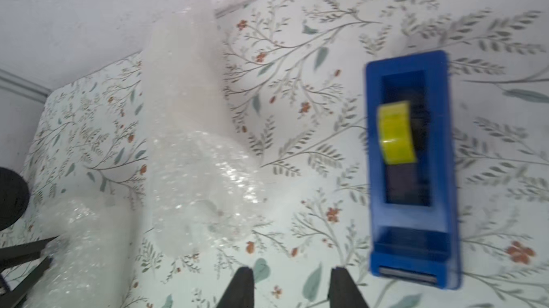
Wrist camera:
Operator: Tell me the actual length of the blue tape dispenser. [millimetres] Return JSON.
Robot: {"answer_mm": 141}
